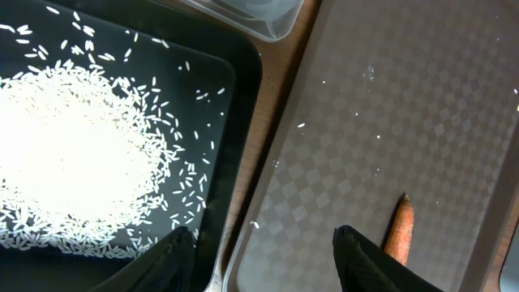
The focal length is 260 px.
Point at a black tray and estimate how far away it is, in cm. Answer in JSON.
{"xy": [54, 272], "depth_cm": 17.6}
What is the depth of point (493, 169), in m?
0.30
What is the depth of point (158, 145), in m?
0.20
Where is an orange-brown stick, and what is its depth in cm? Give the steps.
Pixel: (397, 247)
Opposite edges: (392, 227), (411, 232)
Apparent size = √((411 - 392)² + (232 - 227)²) = 20 px
Real size ≈ 1.8 cm
Depth = focal length · real size / apparent size = 260 · 1.8 / 20 = 23.4 cm
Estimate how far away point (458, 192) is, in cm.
29.2
